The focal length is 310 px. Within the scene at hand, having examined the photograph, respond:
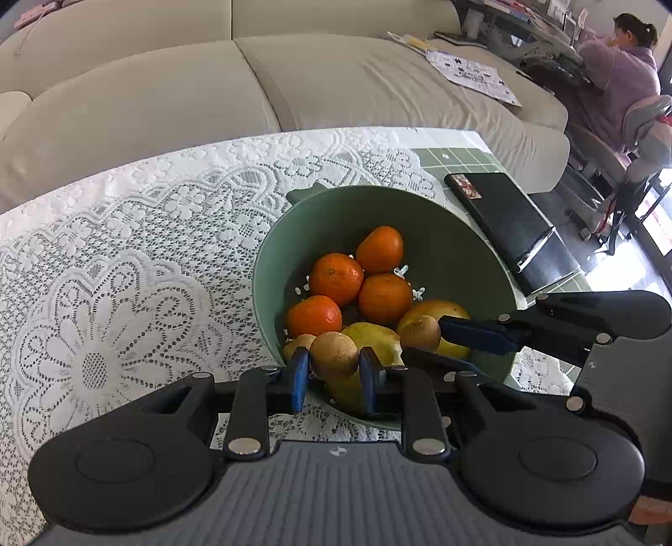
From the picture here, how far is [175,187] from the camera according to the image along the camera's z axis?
13.10 inches

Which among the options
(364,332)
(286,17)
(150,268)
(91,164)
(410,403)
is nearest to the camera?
(410,403)

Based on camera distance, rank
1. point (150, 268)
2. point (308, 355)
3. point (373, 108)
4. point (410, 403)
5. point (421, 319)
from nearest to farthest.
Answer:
point (410, 403)
point (308, 355)
point (421, 319)
point (150, 268)
point (373, 108)

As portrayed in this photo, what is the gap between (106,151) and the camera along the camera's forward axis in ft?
1.184

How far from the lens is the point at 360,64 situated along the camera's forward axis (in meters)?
0.625

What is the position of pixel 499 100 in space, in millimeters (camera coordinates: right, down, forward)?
(488, -544, 737)

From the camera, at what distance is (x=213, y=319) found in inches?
10.00

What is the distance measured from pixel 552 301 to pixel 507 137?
0.755 meters

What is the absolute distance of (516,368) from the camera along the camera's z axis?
27.6 cm

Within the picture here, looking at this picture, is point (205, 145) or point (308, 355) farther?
point (205, 145)

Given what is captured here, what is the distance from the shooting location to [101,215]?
0.291m

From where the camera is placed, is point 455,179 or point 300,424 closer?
point 300,424

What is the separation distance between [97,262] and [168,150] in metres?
0.210

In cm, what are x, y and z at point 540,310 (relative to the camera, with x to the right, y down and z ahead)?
(11.5, 1.7, 15.0)

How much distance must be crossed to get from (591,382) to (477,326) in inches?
3.12

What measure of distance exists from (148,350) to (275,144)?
31.4 cm

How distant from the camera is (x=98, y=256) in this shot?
26.3 centimetres

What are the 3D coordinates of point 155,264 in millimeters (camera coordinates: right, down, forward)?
(-180, -16, 272)

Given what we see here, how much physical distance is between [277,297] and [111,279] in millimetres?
182

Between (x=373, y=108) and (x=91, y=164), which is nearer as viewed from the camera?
(x=91, y=164)

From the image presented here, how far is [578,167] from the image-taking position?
1569 mm

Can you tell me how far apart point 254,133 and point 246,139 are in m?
0.055

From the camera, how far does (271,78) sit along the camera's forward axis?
55.0 centimetres
